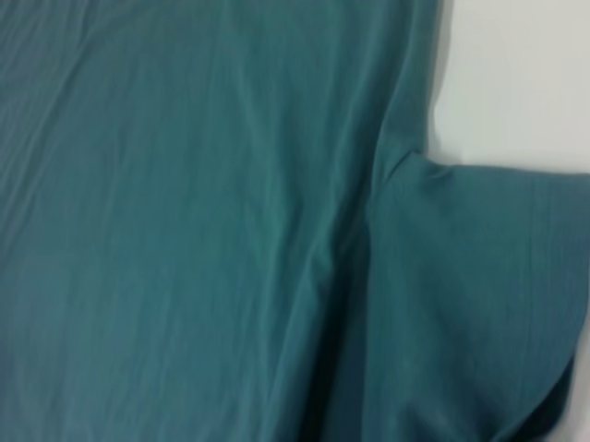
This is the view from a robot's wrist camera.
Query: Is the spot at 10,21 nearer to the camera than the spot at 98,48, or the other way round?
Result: The spot at 98,48.
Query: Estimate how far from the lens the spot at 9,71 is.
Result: 57.6 centimeters.
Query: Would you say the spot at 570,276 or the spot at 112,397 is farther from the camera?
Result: The spot at 112,397.
